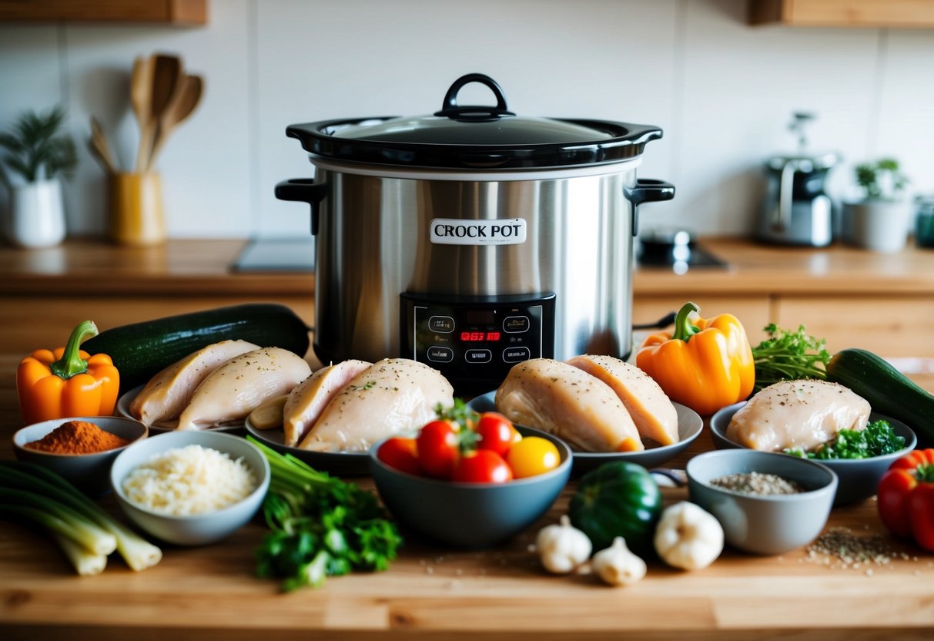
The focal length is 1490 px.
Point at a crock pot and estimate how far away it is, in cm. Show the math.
Pixel: (472, 236)
Edge pixels: (318, 239), (674, 194)
Span in the image = sqrt((674 - 318)**2 + (239 - 194)**2) = 359 px
Actual span ~ 32.4 cm
Distance from the camera = focal length * actual span / span in the image = 1490 * 32.4 / 359 = 134.5 cm
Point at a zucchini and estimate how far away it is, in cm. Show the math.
Pixel: (193, 337)
Edge pixels: (83, 350), (303, 321)
Span in the image = sqrt((303 - 83)**2 + (350 - 321)**2) = 222 px
Actual span ~ 21.2 cm
Distance from the camera = focal length * actual span / span in the image = 1490 * 21.2 / 222 = 142.3 cm
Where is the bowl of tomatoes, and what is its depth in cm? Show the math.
Pixel: (469, 479)
Edge pixels: (376, 483), (570, 472)
Span in the image = sqrt((570 - 376)**2 + (483 - 472)**2) = 194 px
Actual span ~ 14.1 cm
Distance from the camera = focal length * actual span / span in the image = 1490 * 14.1 / 194 = 108.3 cm
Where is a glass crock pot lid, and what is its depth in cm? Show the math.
Pixel: (473, 139)
Edge pixels: (286, 132), (658, 135)
Span in the image = sqrt((658 - 286)**2 + (135 - 132)**2) = 372 px
Actual span ~ 33.3 cm
Distance from the camera = focal length * actual span / span in the image = 1490 * 33.3 / 372 = 133.4 cm
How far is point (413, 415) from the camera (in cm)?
119.8
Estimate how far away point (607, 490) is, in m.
1.086
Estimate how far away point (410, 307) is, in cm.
134.4
